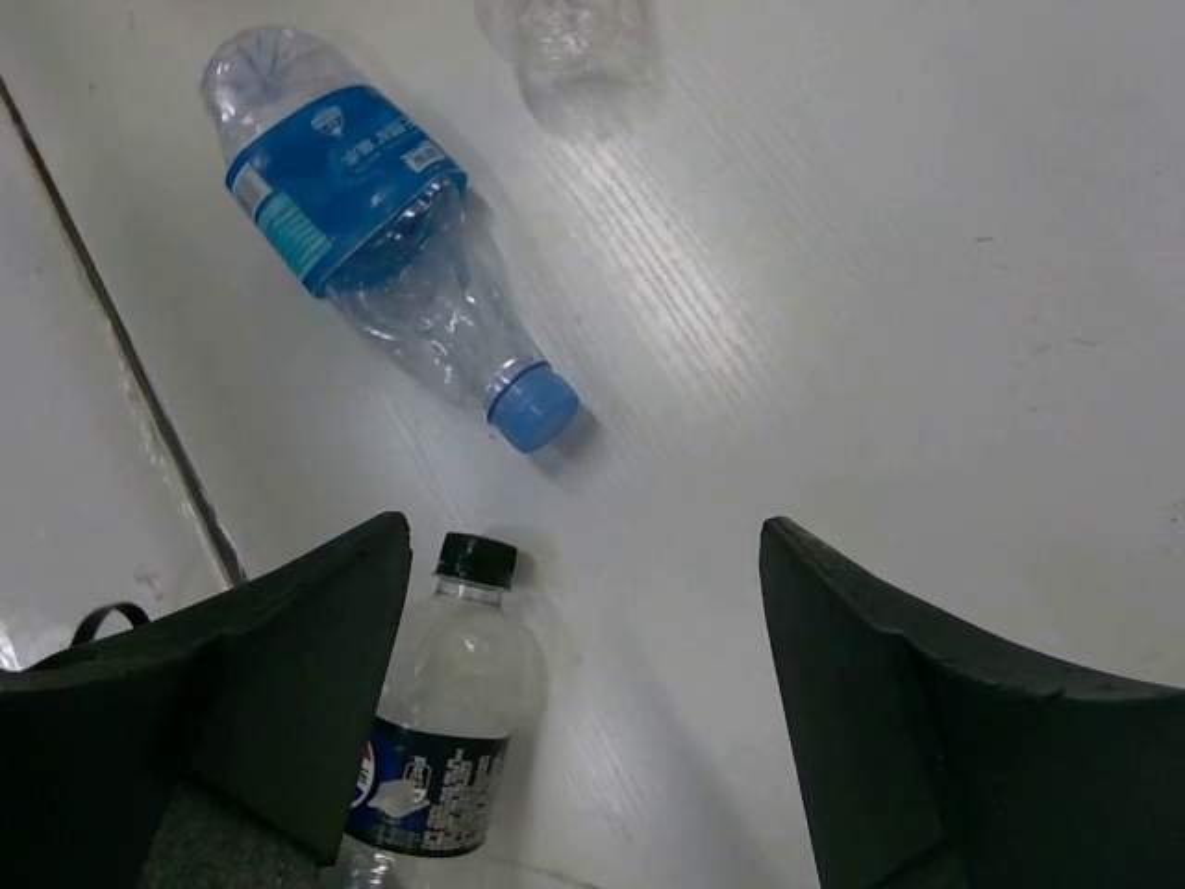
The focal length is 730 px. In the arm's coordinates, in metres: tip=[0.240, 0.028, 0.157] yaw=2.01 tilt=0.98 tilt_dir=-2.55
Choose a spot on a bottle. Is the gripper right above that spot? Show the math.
Bottle: at (336, 175)
Going straight down, the gripper lands at: (675, 521)
Offset right in the picture: about -0.136 m
Offset up in the picture: about 0.141 m
Picture right, in the arm's axes = (cos(yaw), sin(yaw)) = (cos(2.01), sin(2.01)) = (-0.425, 0.905)
Picture up, in the arm's axes = (-sin(yaw), cos(yaw)) = (-0.905, -0.425)
Move = offset right * picture right + offset up * picture up = -0.136 * (-0.425, 0.905) + 0.141 * (-0.905, -0.425) = (-0.070, -0.183) m
Goal = tip + move = (0.240, 0.028) + (-0.070, -0.183) = (0.170, -0.155) m
Length of the move = sqrt((-0.070)^2 + (-0.183)^2) = 0.196 m
Lined up (within 0.02 m)? 0.196 >= 0.02, so no
